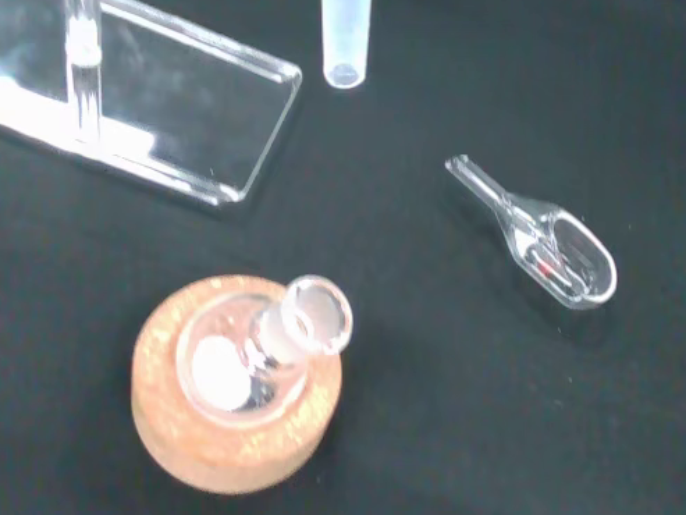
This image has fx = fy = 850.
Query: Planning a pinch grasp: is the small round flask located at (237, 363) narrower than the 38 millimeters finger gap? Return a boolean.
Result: false
